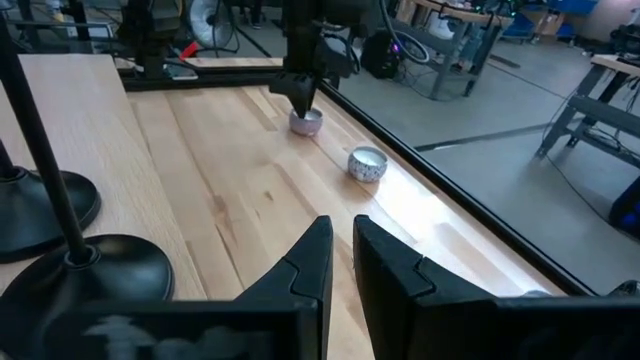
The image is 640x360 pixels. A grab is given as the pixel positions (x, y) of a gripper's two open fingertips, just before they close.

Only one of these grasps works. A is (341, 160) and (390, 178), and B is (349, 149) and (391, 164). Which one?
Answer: A

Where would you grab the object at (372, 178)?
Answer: [[342, 161], [389, 176]]

